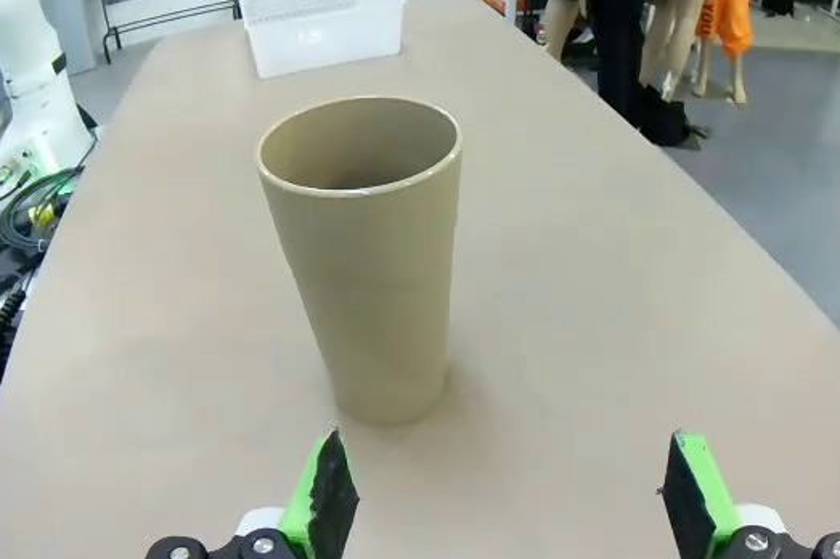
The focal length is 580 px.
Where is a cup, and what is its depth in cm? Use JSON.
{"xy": [368, 252], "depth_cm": 21.9}
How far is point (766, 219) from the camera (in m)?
1.97
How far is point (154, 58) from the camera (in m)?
0.76
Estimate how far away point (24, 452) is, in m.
0.26
